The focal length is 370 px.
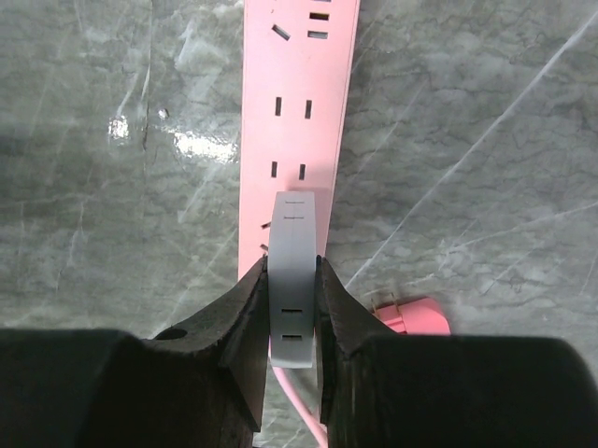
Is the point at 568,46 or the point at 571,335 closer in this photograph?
the point at 568,46

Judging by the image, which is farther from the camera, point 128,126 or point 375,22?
point 128,126

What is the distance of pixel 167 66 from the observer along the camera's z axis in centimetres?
17.3

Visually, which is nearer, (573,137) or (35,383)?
(35,383)

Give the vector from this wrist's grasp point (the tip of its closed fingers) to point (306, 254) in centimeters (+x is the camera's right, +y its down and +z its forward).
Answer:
(0.6, -0.8, -2.4)

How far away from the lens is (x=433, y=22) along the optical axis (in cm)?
16.5

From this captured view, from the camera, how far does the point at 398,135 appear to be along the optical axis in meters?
0.188

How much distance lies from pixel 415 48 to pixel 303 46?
2.33 inches

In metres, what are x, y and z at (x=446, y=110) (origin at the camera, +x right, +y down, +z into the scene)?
(0.070, -0.055, 0.182)

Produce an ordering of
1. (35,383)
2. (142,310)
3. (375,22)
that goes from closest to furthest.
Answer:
(35,383)
(375,22)
(142,310)

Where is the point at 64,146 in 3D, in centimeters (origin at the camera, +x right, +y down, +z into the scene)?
(-12.6, -4.0, 19.0)

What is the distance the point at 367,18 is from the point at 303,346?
0.472 ft

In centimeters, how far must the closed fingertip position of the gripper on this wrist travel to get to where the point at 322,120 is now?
6.3

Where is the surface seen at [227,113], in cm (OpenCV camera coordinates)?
(-3.9, -5.4, 18.3)

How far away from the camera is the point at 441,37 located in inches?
6.60

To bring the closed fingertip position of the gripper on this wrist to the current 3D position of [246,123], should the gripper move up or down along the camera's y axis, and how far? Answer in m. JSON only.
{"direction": "up", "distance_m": 0.061}

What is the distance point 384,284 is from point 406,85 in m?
0.117

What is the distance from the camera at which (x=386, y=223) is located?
0.210 meters

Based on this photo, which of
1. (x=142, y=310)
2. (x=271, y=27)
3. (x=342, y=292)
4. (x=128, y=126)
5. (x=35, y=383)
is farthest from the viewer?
(x=142, y=310)

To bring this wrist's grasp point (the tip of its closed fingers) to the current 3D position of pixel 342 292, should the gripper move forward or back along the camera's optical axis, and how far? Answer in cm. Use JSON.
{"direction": "back", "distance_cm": 4.2}

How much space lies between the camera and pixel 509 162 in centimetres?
19.4

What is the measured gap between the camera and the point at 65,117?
184 millimetres

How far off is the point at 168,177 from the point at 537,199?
203 mm

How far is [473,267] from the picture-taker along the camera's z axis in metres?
0.223

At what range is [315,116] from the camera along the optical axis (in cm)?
15.5

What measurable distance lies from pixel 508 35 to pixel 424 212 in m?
0.094
